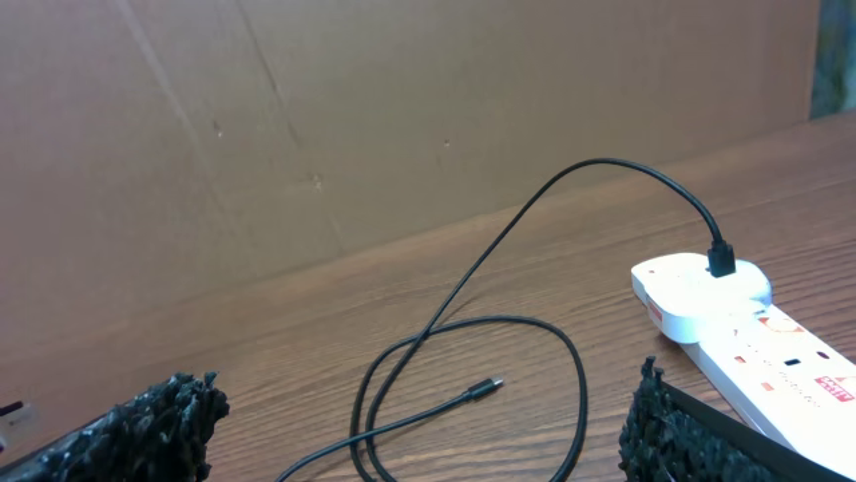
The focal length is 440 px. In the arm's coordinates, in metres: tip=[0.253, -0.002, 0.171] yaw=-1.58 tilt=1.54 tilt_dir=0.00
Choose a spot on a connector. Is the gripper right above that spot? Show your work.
Connector: pixel (720, 253)
Where the gripper would land: below the image
Gap right in the image ≈ 0.162 m
Gap up in the image ≈ 0.175 m
Image right, in the arm's axes = (cos(yaw), sin(yaw)) = (cos(-1.58), sin(-1.58)) = (-0.009, -1.000)
Image up, in the arm's axes = (-sin(yaw), cos(yaw)) = (1.000, -0.009)
Move = gap right × image right + gap up × image up = 0.162 × (-0.009, -1.000) + 0.175 × (1.000, -0.009) = (0.174, -0.164) m
Goal = tip + move = (0.253, -0.002) + (0.174, -0.164) = (0.427, -0.166) m
Distance to move = √(0.174² + (-0.164)²) = 0.239 m
Lined up (within 0.02 m)? 0.239 ≥ 0.02, so no
